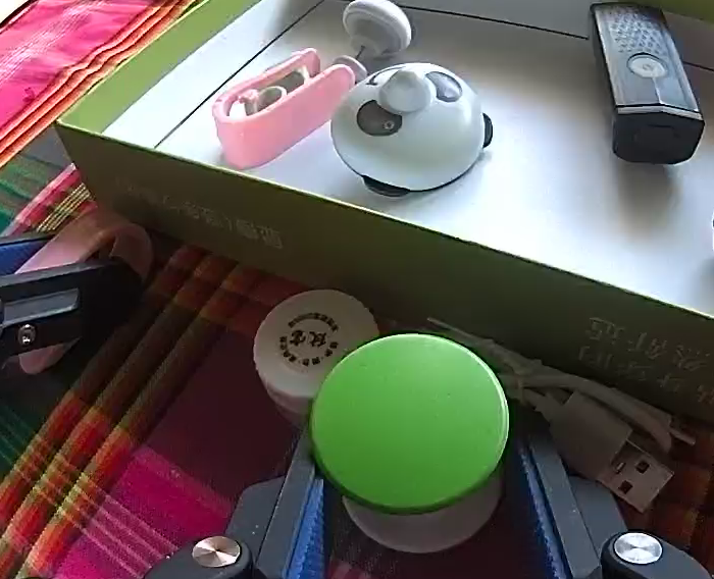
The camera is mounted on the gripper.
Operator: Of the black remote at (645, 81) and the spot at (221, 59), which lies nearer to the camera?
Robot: The black remote at (645, 81)
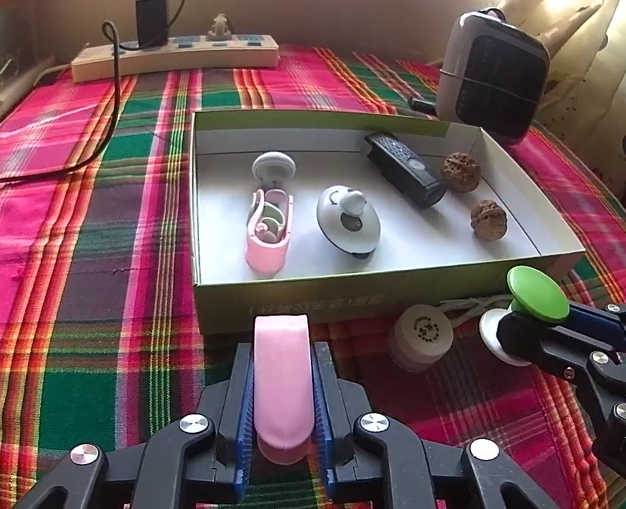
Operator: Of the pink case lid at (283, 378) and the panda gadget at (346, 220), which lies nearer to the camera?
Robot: The pink case lid
